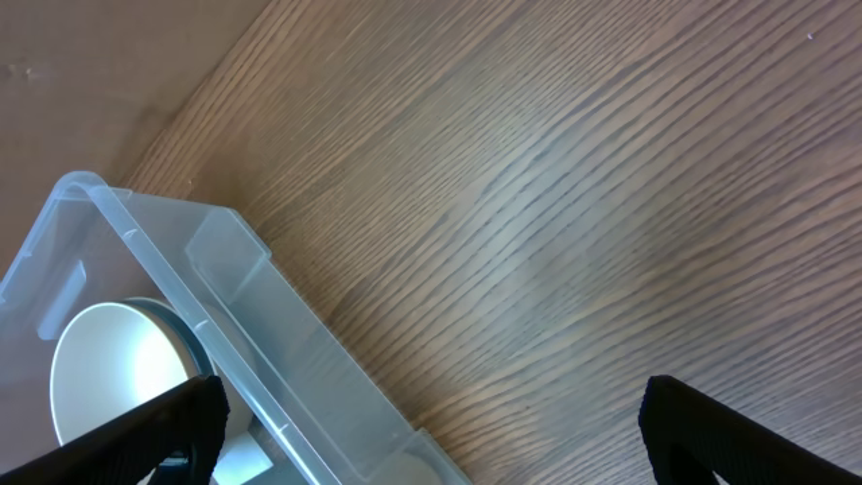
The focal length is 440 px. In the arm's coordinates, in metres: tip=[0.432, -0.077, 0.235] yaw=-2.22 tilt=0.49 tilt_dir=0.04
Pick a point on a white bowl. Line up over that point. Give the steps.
White bowl: pixel (116, 377)
Spot straight below the gripper: (534, 272)
Gap right in the image ≈ -0.364 m
Gap up in the image ≈ -0.109 m
Image right, in the arm's axes = (cos(yaw), sin(yaw)) = (cos(-2.22), sin(-2.22)) = (-0.605, -0.797)
Image up, in the arm's axes = (-sin(yaw), cos(yaw)) = (0.797, -0.605)
Move = gap right × image right + gap up × image up = -0.364 × (-0.605, -0.797) + (-0.109) × (0.797, -0.605) = (0.133, 0.356) m
New position = tip + move = (0.432, -0.077) + (0.133, 0.356) = (0.565, 0.279) m
Distance to move = √(0.133² + 0.356²) = 0.380 m
Lined up before moving (within 0.02 m)? 0.380 ≥ 0.02, so no
